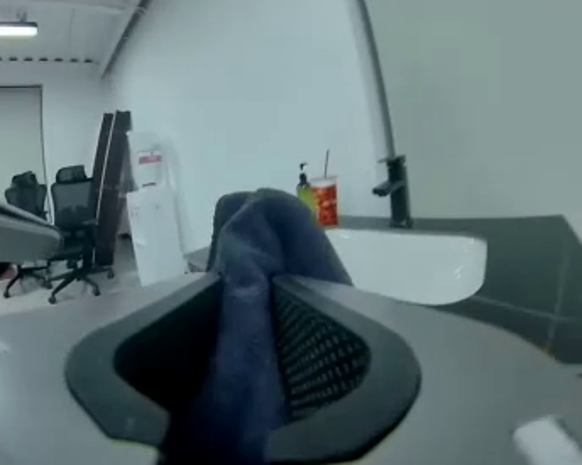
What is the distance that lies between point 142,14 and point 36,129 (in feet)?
7.554

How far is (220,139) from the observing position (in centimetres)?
126.8

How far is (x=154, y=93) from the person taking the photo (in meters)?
1.646

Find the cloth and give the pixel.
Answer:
[252, 367]

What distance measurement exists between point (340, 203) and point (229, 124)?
71.6 centimetres

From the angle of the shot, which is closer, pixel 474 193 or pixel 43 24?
pixel 474 193

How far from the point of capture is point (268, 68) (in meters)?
0.925

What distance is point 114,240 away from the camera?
232.3cm

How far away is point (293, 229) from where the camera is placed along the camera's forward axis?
116 mm

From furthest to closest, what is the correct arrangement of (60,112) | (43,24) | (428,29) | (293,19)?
(60,112)
(43,24)
(293,19)
(428,29)

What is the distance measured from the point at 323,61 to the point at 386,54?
0.868ft

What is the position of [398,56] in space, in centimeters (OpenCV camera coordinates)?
(43.1, -62.4, 77.1)

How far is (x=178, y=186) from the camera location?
1732 millimetres

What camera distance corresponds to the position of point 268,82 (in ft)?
3.118

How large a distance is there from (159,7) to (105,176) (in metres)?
1.730

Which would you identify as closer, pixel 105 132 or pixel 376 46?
pixel 376 46

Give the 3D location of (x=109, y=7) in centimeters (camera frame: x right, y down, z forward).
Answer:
(-161.9, -190.9, 128.9)

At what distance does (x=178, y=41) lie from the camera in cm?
126.5
